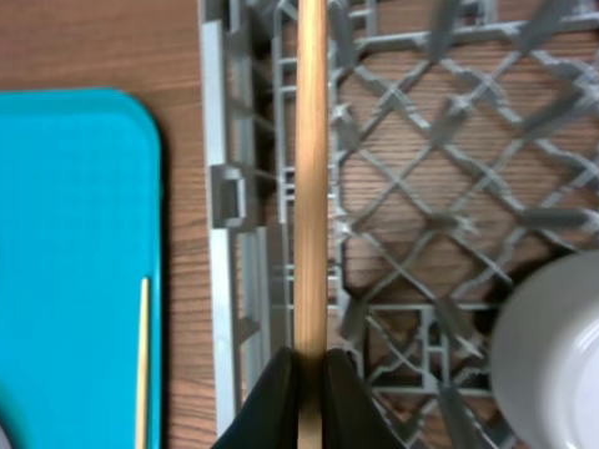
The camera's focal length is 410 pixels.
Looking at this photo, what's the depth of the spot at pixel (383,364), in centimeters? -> 25.6 cm
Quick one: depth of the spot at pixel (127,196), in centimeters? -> 30.6 cm
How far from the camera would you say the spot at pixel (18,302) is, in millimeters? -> 326 mm
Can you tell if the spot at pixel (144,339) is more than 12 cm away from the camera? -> yes
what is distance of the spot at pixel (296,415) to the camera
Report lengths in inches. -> 3.1 in
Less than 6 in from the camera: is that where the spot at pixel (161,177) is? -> no
